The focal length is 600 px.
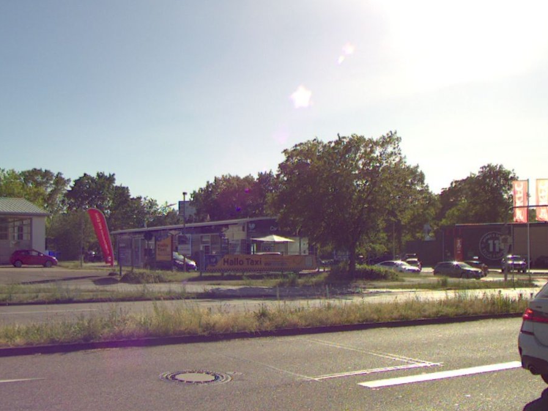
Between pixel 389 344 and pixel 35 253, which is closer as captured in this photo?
pixel 389 344

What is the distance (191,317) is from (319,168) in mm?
24607

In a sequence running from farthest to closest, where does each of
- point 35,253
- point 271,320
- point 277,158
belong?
point 35,253
point 277,158
point 271,320

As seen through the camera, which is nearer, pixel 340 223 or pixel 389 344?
pixel 389 344

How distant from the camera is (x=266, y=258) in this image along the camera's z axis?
126ft

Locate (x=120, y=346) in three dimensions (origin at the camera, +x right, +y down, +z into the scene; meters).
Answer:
(-2.24, 1.97, 8.50)

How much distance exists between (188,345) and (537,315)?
4521mm

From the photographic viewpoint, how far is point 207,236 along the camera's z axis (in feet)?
173

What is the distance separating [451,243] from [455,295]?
56968 mm

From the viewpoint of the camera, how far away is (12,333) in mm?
8290

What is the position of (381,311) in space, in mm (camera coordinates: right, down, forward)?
(2166, 2085, 12468)

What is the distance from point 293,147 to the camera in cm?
3441

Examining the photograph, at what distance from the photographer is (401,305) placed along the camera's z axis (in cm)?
1289

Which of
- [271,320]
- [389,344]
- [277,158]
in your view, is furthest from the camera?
[277,158]

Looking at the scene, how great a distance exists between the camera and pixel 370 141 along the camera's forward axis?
120 ft

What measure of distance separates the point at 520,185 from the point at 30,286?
5168cm

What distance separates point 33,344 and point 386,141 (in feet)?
103

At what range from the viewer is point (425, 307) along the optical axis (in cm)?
1324

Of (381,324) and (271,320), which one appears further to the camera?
(381,324)

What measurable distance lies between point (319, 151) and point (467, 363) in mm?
27973

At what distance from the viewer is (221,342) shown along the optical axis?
9373 mm

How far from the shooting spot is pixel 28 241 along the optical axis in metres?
54.6

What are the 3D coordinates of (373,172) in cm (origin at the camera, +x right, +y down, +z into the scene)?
(569, -177, 3582)
